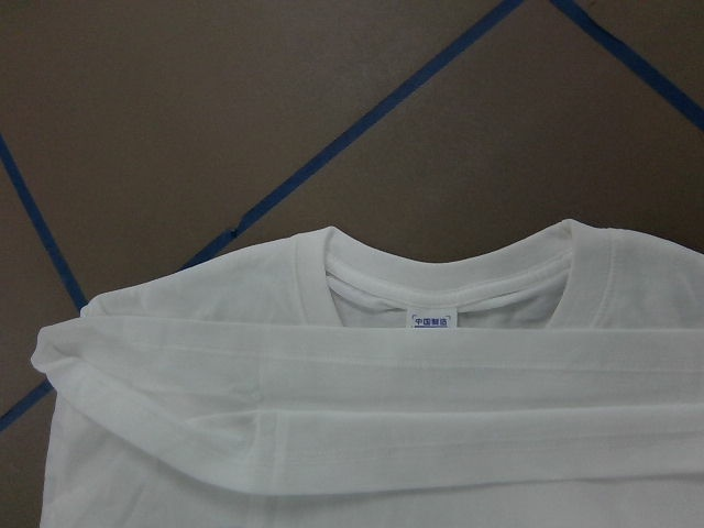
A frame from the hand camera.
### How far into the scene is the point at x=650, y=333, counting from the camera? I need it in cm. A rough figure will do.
From the viewpoint of this photo, the point at x=650, y=333 is 27 cm away.

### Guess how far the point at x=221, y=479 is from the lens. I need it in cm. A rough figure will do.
The distance between the camera and the point at x=221, y=479 comes out to 32 cm.

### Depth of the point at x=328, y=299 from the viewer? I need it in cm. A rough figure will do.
The z-distance from the camera to the point at x=328, y=299 is 32 cm.

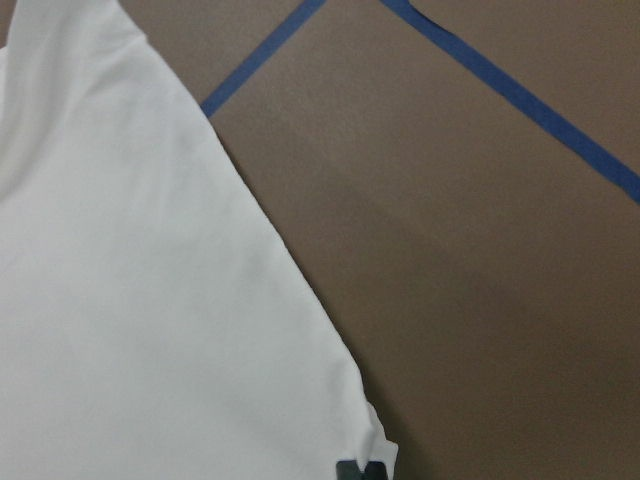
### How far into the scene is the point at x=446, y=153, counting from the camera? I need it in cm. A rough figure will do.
From the viewpoint of this photo, the point at x=446, y=153 is 22 cm away.

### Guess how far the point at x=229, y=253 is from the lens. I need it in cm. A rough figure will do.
The distance between the camera and the point at x=229, y=253 comes out to 23 cm.

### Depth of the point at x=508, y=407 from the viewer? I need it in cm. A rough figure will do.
The z-distance from the camera to the point at x=508, y=407 is 20 cm.

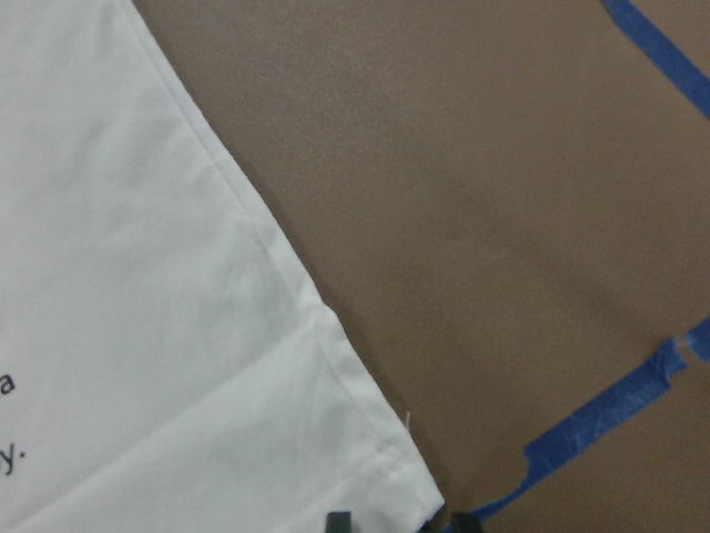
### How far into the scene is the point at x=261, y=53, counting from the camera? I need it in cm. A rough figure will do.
From the viewpoint of this photo, the point at x=261, y=53 is 20 cm away.

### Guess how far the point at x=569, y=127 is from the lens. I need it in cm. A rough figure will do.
The distance between the camera and the point at x=569, y=127 comes out to 18 cm.

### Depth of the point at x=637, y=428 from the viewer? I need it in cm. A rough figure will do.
The z-distance from the camera to the point at x=637, y=428 is 15 cm.

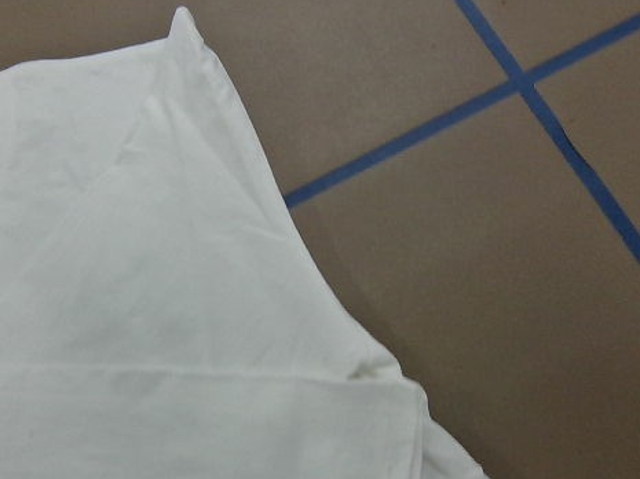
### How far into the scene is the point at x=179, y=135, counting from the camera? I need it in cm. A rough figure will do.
From the viewpoint of this photo, the point at x=179, y=135 is 40 cm away.

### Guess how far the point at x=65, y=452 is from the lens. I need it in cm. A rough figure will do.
The distance between the camera and the point at x=65, y=452 comes out to 35 cm.

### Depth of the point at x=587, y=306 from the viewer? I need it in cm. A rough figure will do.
The z-distance from the camera to the point at x=587, y=306 is 36 cm.

